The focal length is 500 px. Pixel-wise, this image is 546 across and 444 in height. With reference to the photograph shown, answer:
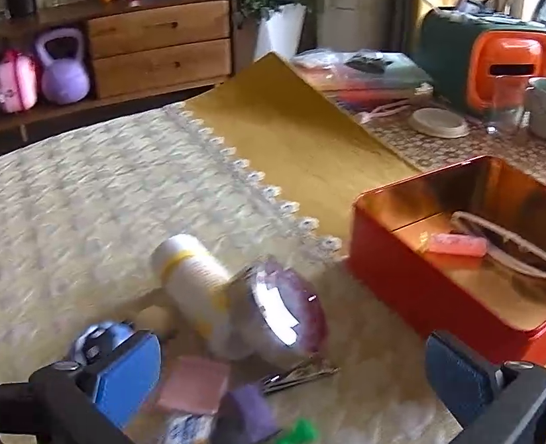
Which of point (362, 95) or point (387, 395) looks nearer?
point (387, 395)

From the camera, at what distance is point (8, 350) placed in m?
0.340

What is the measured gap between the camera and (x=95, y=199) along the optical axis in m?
0.514

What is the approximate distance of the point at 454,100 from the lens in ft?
2.240

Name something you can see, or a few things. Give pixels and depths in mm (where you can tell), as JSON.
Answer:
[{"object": "pink tube", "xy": [458, 245], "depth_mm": 408}, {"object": "red tin", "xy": [444, 301], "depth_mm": 316}, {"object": "pale tablecloth", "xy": [0, 242], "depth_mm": 453}, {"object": "pink square", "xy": [193, 384], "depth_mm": 313}, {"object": "shiny round mirror", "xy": [285, 315]}, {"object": "white bottle", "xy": [193, 288], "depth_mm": 343}]

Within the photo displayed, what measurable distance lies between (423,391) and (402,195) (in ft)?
0.582

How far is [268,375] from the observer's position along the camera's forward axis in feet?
1.055

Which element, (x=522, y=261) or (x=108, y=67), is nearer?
(x=522, y=261)

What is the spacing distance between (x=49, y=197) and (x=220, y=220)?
205 millimetres

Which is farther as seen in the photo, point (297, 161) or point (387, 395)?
point (297, 161)

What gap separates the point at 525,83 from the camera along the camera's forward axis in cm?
64.9

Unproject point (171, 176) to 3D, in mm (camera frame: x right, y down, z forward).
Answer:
(-115, -51, 551)

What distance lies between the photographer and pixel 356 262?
1.312ft

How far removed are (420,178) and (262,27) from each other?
1462 millimetres

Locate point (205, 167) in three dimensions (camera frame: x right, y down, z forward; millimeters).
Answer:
(-77, -63, 566)

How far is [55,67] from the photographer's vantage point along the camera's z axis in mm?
1546

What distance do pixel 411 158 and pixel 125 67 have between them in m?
1.319

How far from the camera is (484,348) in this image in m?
0.292
